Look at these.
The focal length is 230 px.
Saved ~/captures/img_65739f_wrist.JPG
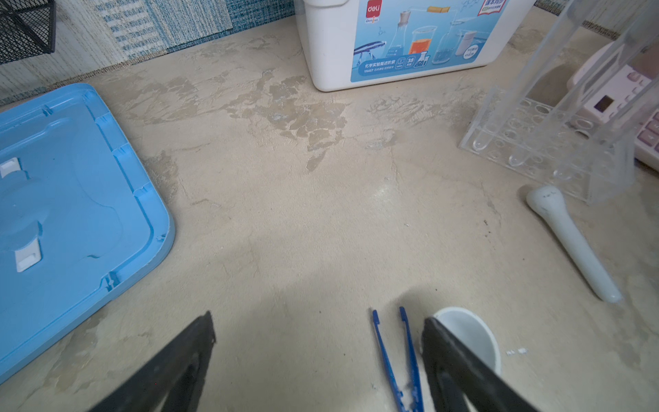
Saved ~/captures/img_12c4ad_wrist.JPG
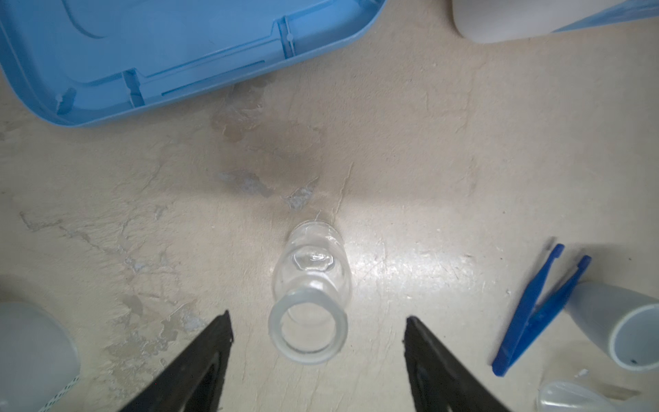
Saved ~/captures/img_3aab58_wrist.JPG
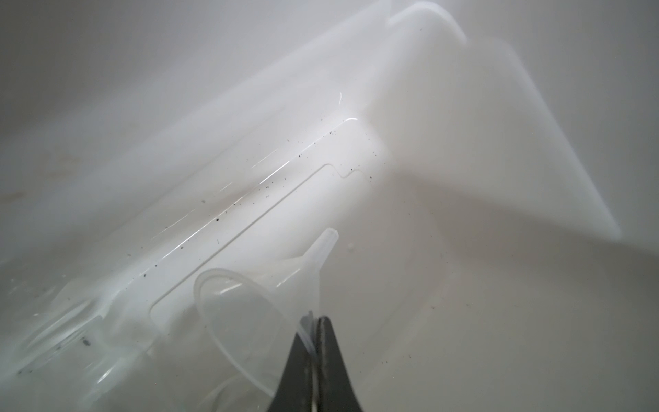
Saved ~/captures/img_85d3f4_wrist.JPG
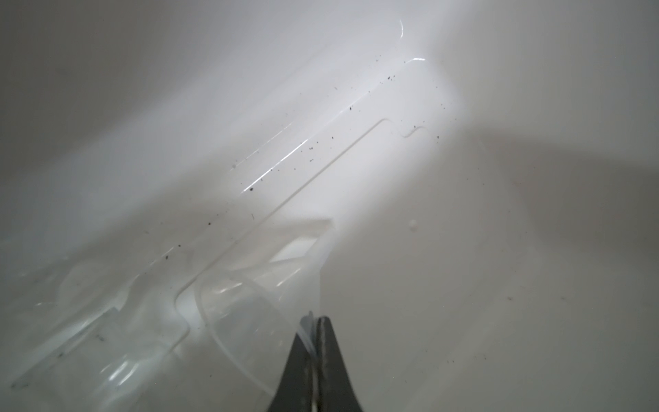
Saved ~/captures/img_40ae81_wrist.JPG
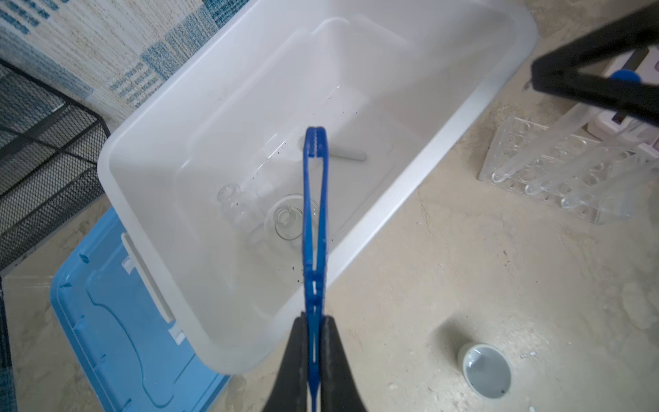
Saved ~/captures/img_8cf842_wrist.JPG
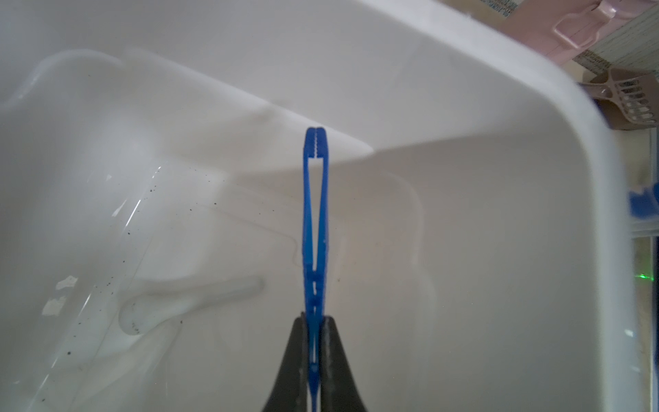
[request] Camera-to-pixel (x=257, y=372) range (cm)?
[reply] 18.2 centimetres
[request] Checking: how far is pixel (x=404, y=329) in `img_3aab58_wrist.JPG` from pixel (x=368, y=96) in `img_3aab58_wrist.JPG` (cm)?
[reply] 19.7 centimetres
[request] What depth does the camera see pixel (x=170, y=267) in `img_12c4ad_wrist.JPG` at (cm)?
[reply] 18.4 centimetres
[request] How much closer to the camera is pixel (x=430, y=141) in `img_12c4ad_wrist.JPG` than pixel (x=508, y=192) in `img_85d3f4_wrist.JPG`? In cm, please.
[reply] 2.7 centimetres
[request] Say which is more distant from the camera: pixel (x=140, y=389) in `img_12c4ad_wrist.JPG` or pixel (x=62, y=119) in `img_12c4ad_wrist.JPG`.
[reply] Pixel (x=140, y=389) in `img_12c4ad_wrist.JPG`
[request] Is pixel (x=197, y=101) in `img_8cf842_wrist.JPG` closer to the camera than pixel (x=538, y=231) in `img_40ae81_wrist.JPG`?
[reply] Yes
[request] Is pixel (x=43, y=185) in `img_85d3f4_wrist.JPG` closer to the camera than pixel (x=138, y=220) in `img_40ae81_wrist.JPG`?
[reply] Yes
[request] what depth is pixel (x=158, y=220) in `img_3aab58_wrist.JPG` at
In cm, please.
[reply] 16.6 centimetres
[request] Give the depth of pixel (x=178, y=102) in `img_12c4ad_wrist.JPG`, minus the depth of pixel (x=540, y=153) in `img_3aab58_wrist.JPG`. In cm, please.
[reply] 3.1 centimetres
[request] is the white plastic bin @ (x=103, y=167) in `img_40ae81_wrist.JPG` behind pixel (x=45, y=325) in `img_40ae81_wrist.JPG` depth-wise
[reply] No
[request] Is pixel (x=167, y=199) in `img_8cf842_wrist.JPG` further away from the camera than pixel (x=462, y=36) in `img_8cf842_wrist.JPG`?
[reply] Yes
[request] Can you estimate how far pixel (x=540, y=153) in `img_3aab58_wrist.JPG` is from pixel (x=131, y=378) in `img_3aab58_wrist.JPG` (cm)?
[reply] 28.4 centimetres
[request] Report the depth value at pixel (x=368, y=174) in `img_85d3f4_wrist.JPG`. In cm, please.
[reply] 15.7 centimetres
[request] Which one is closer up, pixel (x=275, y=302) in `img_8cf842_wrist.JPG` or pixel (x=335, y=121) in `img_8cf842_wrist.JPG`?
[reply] Pixel (x=335, y=121) in `img_8cf842_wrist.JPG`
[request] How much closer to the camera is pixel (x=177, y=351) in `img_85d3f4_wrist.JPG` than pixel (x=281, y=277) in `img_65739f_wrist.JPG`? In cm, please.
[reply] 7.6 centimetres
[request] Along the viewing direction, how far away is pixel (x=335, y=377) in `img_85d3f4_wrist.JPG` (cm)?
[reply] 6.3 centimetres
